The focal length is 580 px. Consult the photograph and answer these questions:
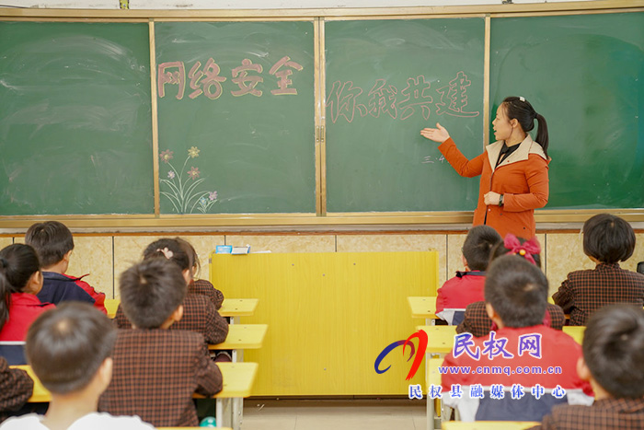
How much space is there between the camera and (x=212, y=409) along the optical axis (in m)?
2.31

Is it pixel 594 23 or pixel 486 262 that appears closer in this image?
pixel 486 262

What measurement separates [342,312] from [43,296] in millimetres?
1650

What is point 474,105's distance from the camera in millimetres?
3799

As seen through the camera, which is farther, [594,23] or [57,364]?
[594,23]

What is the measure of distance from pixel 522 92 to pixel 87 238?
3105 millimetres

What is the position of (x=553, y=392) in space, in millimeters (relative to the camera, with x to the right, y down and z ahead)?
(668, 513, 1666)

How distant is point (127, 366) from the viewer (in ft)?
5.54

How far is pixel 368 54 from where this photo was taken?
379 cm

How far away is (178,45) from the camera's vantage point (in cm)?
379

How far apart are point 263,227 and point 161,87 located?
116 cm

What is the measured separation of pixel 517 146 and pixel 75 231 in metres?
2.98

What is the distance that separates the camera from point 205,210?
3896 mm

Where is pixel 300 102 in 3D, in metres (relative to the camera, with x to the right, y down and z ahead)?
(-0.14, -0.75, 3.83)

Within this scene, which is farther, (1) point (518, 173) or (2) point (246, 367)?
(1) point (518, 173)

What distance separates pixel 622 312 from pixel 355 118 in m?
2.70

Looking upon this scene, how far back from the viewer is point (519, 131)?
3521 millimetres

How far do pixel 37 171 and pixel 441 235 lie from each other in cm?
278

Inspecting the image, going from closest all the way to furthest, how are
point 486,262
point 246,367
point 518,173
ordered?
point 246,367 < point 486,262 < point 518,173

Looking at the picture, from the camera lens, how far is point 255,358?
3.42 m

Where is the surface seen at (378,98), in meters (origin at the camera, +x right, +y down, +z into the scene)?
(0.38, -0.78, 3.83)

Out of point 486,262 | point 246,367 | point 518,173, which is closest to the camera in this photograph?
point 246,367

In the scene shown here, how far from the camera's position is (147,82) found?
3844 mm
